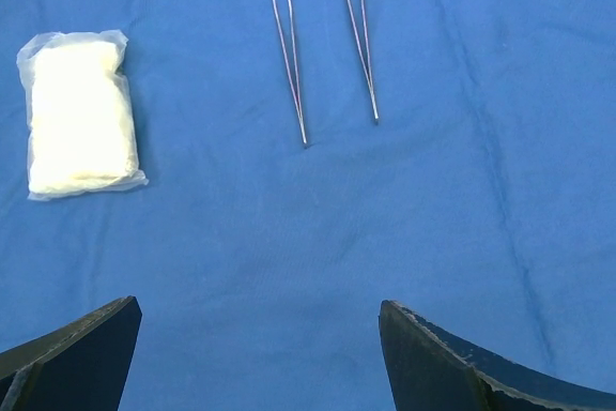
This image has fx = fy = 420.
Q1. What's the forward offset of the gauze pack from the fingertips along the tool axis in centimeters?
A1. 17.7

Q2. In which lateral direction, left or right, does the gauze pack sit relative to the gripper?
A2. left

